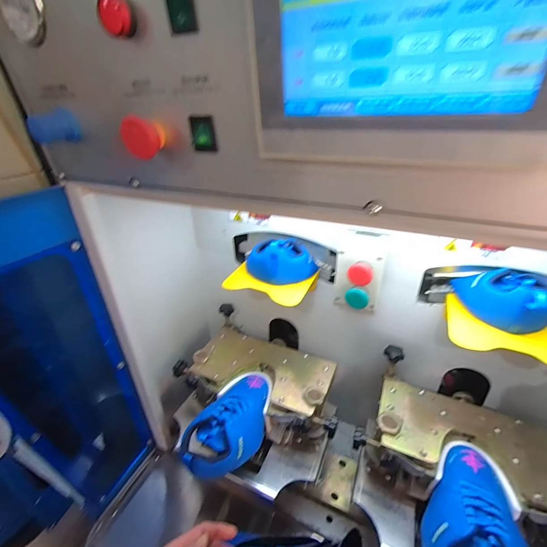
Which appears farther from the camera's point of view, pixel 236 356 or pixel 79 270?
pixel 236 356

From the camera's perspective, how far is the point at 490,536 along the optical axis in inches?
14.22

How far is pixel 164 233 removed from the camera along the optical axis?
0.562 meters

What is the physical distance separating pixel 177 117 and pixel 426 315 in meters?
0.497

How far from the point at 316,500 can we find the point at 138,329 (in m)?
0.501

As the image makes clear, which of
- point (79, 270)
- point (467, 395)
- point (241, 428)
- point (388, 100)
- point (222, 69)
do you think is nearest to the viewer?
point (388, 100)

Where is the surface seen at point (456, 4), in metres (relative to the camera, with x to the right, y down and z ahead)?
(0.100, -0.148, 0.165)

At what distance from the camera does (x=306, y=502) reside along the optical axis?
0.617 m

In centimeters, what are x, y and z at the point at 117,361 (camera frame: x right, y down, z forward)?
(-29.0, 16.5, 55.7)

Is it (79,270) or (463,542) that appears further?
(79,270)

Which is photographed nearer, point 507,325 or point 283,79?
point 283,79

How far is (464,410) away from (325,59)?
1.914 feet

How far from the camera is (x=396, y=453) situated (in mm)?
468

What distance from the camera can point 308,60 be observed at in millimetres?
207

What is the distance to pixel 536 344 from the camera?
39.5cm

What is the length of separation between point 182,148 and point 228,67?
8.7cm

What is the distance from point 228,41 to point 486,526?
1.908 ft

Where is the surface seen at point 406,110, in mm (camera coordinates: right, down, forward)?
(89, -109, 201)

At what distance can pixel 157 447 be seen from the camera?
697 millimetres

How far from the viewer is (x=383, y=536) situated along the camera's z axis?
17.87 inches

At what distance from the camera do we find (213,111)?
25.9 centimetres

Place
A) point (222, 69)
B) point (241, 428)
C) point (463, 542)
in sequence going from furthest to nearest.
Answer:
1. point (241, 428)
2. point (463, 542)
3. point (222, 69)

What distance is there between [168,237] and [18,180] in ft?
0.767
